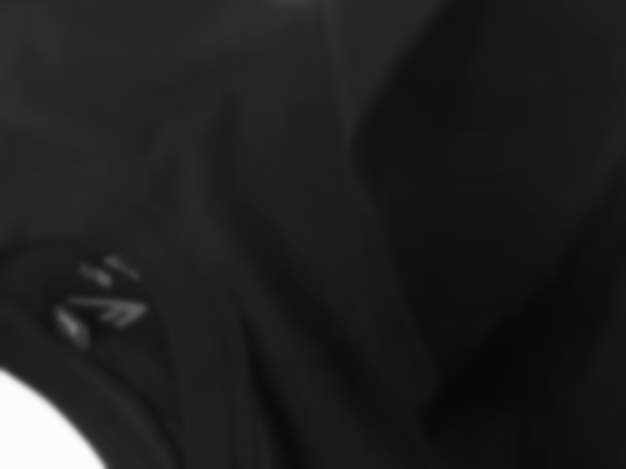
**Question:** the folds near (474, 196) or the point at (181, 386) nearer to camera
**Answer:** folds near (474, 196)

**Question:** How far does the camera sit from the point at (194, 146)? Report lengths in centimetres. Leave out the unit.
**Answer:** 29.7

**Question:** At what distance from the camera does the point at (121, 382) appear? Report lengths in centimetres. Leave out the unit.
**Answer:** 28.9

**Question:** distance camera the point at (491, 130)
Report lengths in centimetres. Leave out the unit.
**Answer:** 21.4

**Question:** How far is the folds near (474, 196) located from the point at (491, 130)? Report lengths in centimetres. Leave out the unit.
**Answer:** 1.9

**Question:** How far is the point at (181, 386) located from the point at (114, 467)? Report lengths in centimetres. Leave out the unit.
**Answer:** 4.2

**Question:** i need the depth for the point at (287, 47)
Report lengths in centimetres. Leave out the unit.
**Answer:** 28.5

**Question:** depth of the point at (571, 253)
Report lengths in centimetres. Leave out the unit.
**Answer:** 21.3

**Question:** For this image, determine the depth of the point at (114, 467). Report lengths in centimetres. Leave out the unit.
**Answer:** 28.6

